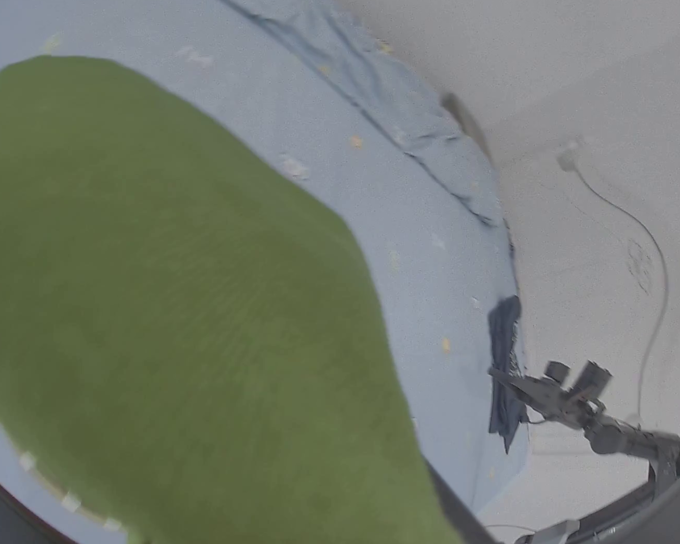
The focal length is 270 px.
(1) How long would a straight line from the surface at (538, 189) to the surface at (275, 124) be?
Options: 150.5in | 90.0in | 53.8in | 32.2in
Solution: 53.8in
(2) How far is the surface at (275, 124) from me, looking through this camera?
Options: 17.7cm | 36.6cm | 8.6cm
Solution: 36.6cm
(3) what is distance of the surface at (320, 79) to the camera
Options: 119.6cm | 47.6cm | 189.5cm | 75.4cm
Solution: 47.6cm
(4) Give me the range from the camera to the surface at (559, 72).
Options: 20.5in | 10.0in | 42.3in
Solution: 42.3in
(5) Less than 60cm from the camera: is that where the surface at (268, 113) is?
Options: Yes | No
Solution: Yes
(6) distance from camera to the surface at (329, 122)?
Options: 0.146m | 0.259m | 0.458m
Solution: 0.458m
